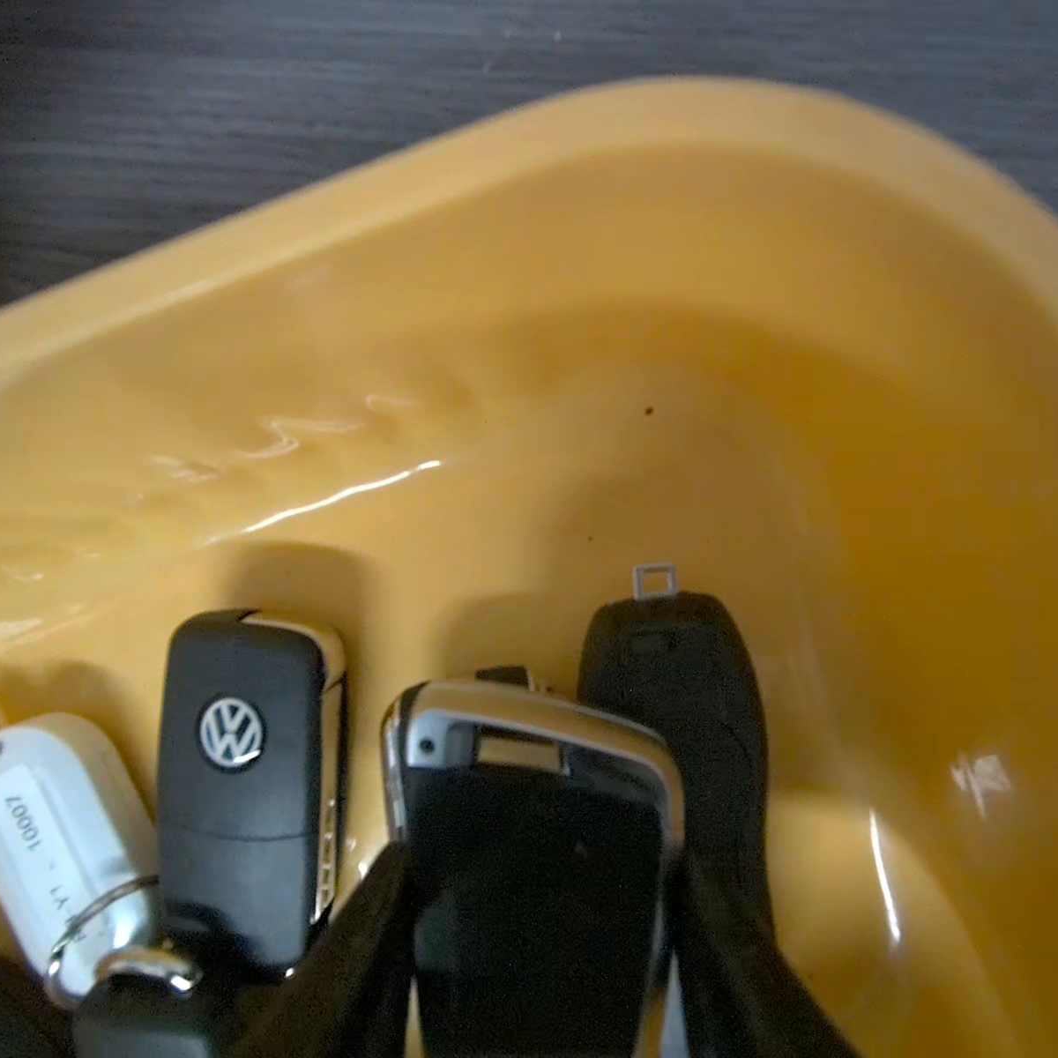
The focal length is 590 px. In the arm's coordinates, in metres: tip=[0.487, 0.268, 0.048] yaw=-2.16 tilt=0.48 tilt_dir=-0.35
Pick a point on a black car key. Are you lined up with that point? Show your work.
Black car key: at (528, 824)
Spot straight below the gripper: (567, 870)
Gap right in the image ≈ -0.004 m
Gap up in the image ≈ 0.014 m
Image right, in the arm's axes = (cos(yaw), sin(yaw)) = (cos(-2.16), sin(-2.16)) = (-0.556, -0.831)
Image up, in the arm's axes = (-sin(yaw), cos(yaw)) = (0.831, -0.556)
Move = gap right × image right + gap up × image up = -0.004 × (-0.556, -0.831) + 0.014 × (0.831, -0.556) = (0.014, -0.004) m
New position = tip + move = (0.487, 0.268) + (0.014, -0.004) = (0.501, 0.264) m
Distance to move = √(0.014² + (-0.004)²) = 0.015 m
Lined up (within 0.02 m)? 0.015 < 0.02, so yes
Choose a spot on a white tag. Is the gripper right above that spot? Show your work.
White tag: at (43, 824)
Spot straight below the gripper: (567, 870)
Gap right in the image ≈ -0.107 m
Gap up in the image ≈ -0.005 m, after correcting for the viewing angle (in raw pixels, the point is above the landing spot)
Image right, in the arm's axes = (cos(yaw), sin(yaw)) = (cos(-2.16), sin(-2.16)) = (-0.556, -0.831)
Image up, in the arm's axes = (-sin(yaw), cos(yaw)) = (0.831, -0.556)
Move = gap right × image right + gap up × image up = -0.107 × (-0.556, -0.831) + (-0.005) × (0.831, -0.556) = (0.055, 0.092) m
New position = tip + move = (0.487, 0.268) + (0.055, 0.092) = (0.542, 0.360) m
Distance to move = √(0.055² + 0.092²) = 0.107 m
Lined up (within 0.02 m)? 0.107 ≥ 0.02, so no
